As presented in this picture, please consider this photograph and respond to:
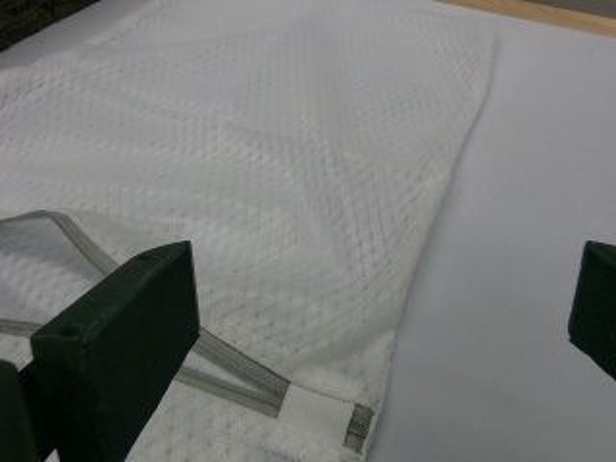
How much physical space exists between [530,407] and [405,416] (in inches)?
1.82

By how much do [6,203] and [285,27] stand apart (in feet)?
0.726

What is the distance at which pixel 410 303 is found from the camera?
0.573ft

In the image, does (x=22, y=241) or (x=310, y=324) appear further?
(x=22, y=241)

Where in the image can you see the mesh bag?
(276,174)

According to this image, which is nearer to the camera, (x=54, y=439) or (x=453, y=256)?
(x=54, y=439)

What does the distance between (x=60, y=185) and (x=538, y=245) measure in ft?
0.784

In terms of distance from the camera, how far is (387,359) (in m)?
0.159

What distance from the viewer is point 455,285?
0.179 meters

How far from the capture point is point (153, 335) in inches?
2.99

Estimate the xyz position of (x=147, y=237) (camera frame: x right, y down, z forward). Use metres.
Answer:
(-0.074, 0.003, 0.201)

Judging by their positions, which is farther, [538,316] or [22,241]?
[22,241]

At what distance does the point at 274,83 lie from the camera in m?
0.277

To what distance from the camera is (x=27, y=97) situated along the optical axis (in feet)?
0.871

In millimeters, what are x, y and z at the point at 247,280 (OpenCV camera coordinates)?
(-26, 21, 185)

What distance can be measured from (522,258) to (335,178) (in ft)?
0.329

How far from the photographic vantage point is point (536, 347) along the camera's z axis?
0.159 meters

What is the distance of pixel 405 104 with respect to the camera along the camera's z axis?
0.260m
